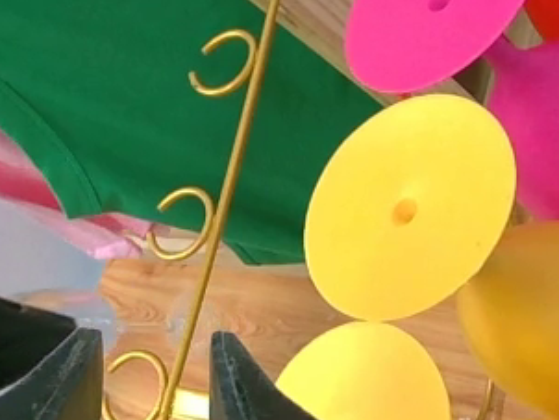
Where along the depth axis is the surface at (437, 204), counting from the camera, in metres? 0.223 m, roughly.
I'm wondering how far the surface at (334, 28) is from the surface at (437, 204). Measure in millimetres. roughly 277 mm
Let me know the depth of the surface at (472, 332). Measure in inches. It's 11.3 in away.
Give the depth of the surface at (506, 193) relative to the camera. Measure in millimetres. Estimated at 206 mm.
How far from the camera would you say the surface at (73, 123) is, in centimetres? It's about 43.7 cm away.
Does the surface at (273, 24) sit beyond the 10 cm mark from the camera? yes
